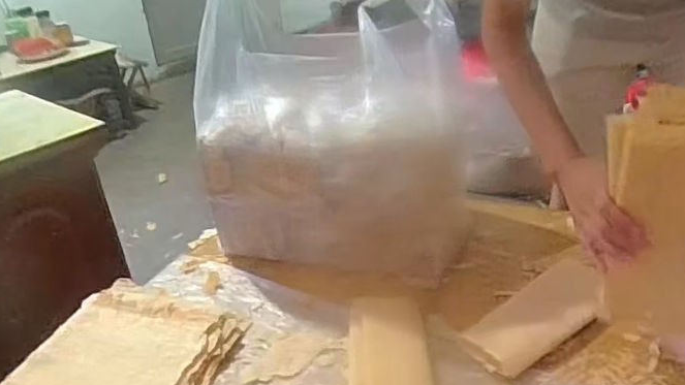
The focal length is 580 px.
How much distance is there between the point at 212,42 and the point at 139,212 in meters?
1.475

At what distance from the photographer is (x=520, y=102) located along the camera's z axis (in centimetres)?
86.4

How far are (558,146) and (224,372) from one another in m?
0.574

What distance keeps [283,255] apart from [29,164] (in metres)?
0.539

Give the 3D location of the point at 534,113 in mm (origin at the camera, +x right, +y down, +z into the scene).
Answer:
(281, -117, 849)

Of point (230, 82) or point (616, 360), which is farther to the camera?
point (230, 82)

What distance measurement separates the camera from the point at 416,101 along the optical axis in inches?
36.29

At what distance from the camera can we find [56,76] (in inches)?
79.31

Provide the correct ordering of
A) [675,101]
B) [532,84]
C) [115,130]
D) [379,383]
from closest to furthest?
1. [675,101]
2. [379,383]
3. [532,84]
4. [115,130]

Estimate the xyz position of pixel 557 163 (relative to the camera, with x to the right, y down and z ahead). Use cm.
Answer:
(30.5, -4.1, 82.6)

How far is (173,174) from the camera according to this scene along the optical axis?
2.350 m

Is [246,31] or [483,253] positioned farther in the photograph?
[483,253]

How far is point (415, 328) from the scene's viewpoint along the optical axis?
2.770ft

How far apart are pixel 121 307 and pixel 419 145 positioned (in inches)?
21.93

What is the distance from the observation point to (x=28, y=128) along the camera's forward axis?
54.42 inches

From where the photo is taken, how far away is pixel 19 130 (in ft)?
4.478

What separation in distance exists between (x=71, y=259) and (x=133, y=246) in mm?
863

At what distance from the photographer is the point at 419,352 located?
810 millimetres

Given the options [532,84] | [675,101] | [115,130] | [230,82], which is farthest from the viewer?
[115,130]

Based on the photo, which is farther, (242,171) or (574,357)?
(242,171)

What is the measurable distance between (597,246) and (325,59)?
473mm

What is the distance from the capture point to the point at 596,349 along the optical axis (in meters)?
0.802

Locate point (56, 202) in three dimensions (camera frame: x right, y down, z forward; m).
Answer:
(-0.586, 0.021, 1.186)
